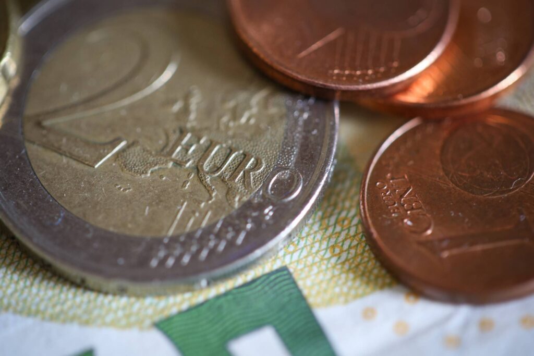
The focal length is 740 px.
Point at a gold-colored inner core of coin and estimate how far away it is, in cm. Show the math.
Pixel: (152, 125)
Edges: (23, 120), (284, 127)
Span in pixels = √((284 - 23)² + (127 - 120)²) = 261 px
Physical span ≈ 1.8 cm
Depth = focal length × physical span / span in pixels = 740 × 1.8 / 261 = 5.1 cm
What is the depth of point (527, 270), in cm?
4.5
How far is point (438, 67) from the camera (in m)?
0.054
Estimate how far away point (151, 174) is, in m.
0.049
